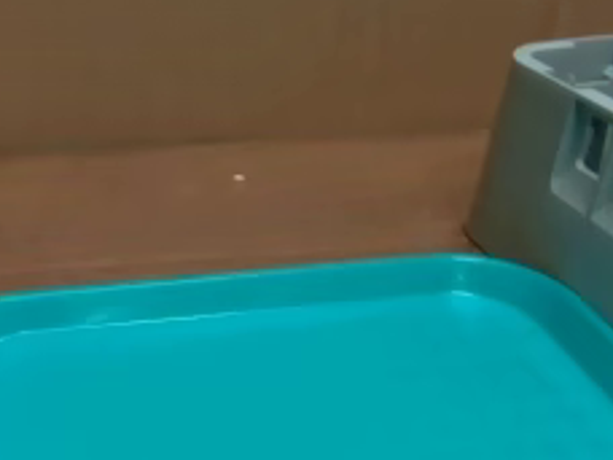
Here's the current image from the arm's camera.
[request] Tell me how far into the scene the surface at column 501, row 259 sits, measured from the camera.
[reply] 0.467 m.
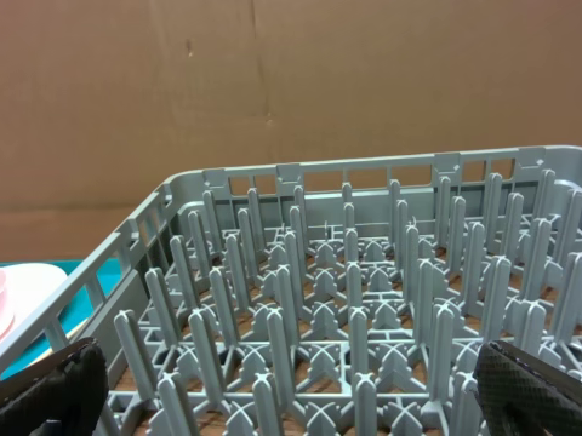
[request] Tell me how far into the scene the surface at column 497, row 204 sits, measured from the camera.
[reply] 0.435 m.
